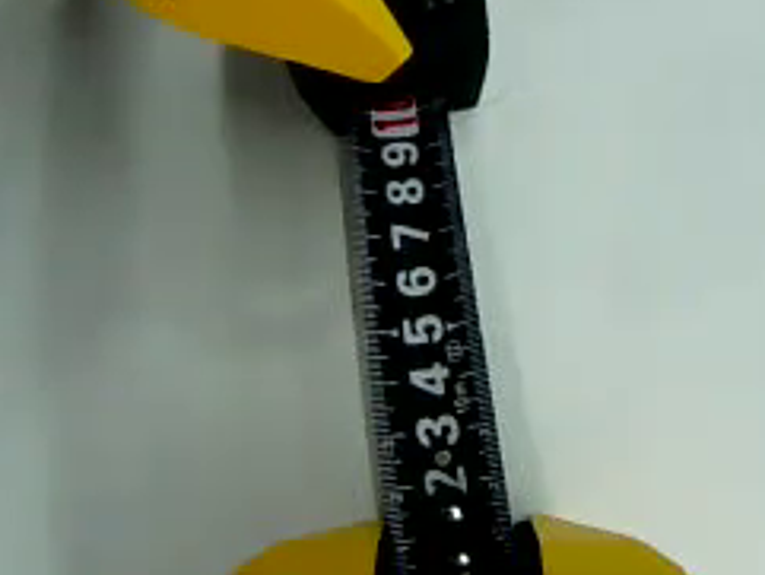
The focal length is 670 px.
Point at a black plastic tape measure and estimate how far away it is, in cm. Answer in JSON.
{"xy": [442, 493], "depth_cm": 11.2}
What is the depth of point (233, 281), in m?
0.149
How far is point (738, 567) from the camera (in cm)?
11.7
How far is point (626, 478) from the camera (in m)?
0.126
